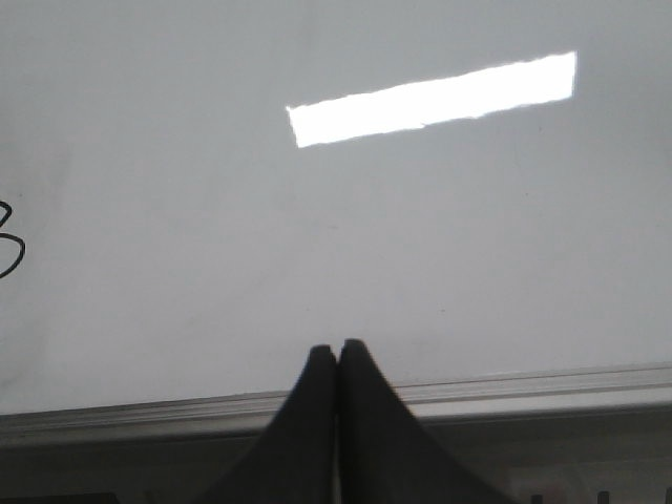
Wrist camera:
Report the depth value at the spot at (336, 173). Give it in inches. Answer in a sentence. -> The spot at (336, 173) appears at a camera distance of 11.6 in.
What's the distance from my viewpoint to the spot at (163, 422) in inches? Answer in a sentence. -> As far as I can tell, the spot at (163, 422) is 10.8 in from the camera.
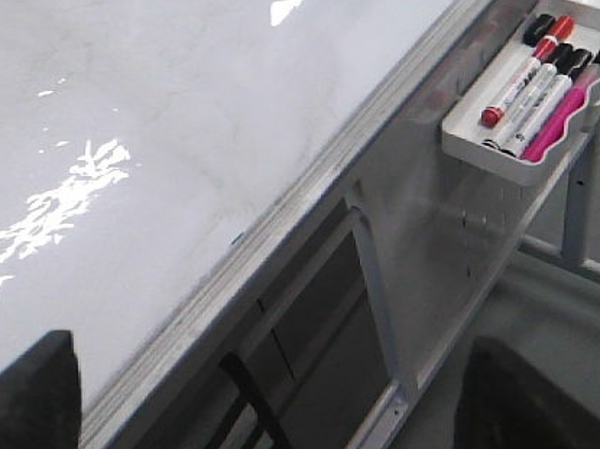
Report the depth value at the spot at (216, 145). Give it in inches. Answer in a sentence. -> The spot at (216, 145) appears at a camera distance of 13.9 in.
What's the distance from my viewpoint to the spot at (302, 54) in inches? Answer in a sentence. -> As far as I can tell, the spot at (302, 54) is 15.1 in from the camera.
